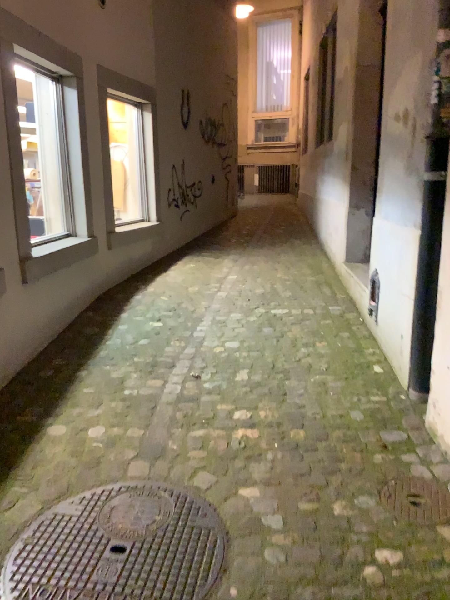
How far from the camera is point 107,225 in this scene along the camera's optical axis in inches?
163

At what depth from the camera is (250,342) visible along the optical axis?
3.20 meters

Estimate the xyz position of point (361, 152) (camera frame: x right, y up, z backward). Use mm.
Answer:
(1167, 1202, -4258)

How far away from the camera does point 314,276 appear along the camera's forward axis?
15.0 ft

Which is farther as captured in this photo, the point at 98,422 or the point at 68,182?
the point at 68,182

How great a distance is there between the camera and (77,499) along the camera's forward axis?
1.85 metres

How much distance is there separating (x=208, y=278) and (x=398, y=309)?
213cm

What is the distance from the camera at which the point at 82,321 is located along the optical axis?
3.60m

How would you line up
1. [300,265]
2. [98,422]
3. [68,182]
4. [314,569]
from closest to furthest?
1. [314,569]
2. [98,422]
3. [68,182]
4. [300,265]

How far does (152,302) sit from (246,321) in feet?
2.78

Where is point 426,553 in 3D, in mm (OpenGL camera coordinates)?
(635, -814, -1565)

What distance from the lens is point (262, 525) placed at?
5.57 ft

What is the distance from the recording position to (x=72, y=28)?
11.3ft

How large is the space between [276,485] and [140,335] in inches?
66.8

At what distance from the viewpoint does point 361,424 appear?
2.27 m

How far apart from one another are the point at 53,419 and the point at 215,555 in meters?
1.11

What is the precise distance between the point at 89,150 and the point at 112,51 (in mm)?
912

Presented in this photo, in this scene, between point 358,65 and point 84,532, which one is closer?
point 84,532

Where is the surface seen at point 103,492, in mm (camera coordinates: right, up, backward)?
(-457, -751, -1887)

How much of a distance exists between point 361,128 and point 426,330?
8.07 feet

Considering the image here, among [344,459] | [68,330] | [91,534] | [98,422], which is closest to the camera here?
[91,534]

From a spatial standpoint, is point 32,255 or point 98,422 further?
point 32,255

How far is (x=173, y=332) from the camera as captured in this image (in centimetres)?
338
